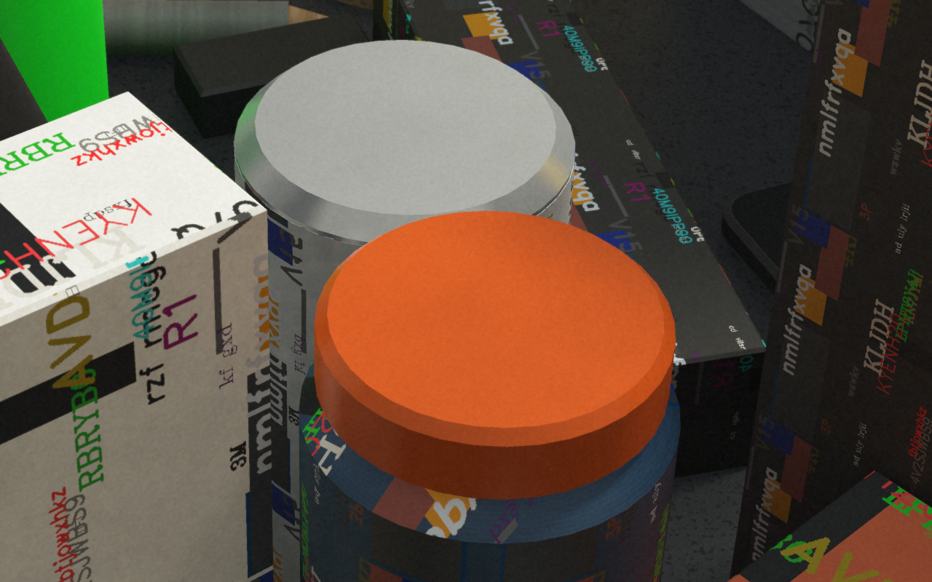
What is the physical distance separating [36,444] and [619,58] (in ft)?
1.270

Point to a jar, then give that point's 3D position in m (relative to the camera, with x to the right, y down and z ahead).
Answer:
[488, 409], at (0.003, 0.018, 0.360)

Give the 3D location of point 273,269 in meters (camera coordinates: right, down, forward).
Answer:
(-0.037, -0.004, 0.455)

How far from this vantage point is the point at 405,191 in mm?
444

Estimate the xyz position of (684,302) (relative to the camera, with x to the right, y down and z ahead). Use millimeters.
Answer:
(51, 3, 555)

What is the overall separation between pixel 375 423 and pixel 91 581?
1.94 inches

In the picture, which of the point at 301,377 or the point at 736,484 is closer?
the point at 301,377

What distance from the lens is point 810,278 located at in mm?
453

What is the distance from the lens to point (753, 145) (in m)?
0.669

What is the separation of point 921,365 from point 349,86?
0.123 meters

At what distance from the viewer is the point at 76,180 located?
347 millimetres

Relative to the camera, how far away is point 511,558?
0.369 m

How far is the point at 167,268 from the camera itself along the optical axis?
0.337 m

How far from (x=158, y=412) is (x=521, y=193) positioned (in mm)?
115

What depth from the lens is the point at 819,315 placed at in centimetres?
45.6

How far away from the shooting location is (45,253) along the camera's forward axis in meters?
0.333

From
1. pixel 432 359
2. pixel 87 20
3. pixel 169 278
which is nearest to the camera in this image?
pixel 169 278

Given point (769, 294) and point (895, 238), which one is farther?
point (769, 294)
